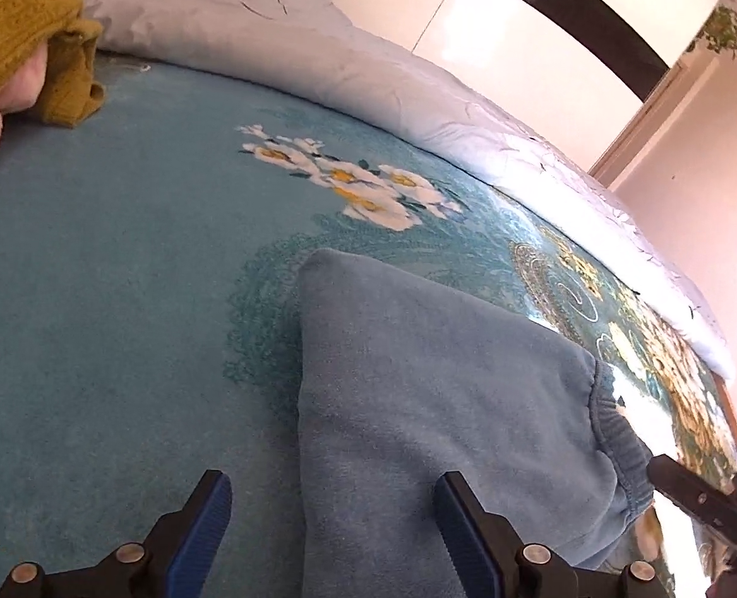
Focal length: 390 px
Q: The spot at pixel (137, 124): less than 10 centimeters from camera?
[1] Yes
[2] No
A: [2] No
Q: Range to the spot at pixel (599, 136)?
[1] 93 centimeters
[2] 159 centimeters
A: [2] 159 centimeters
Q: Estimate how far from the lens the spot at pixel (139, 306) is.
[1] 16 centimeters
[2] 76 centimeters
[3] 35 centimeters
A: [1] 16 centimeters
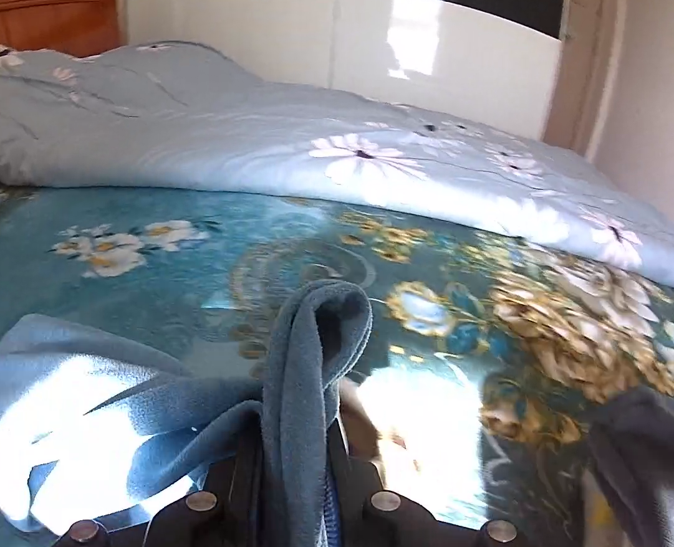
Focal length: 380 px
Q: The spot at pixel (113, 230): less than 30 centimeters from camera?
[1] Yes
[2] No
A: [2] No
Q: Range to the spot at pixel (452, 240)?
[1] 116 centimeters
[2] 464 centimeters
[3] 58 centimeters
[4] 232 centimeters
A: [3] 58 centimeters
Q: Estimate how far from the lens the spot at pixel (408, 414) is.
[1] 136 centimeters
[2] 13 centimeters
[3] 63 centimeters
[4] 29 centimeters
A: [4] 29 centimeters
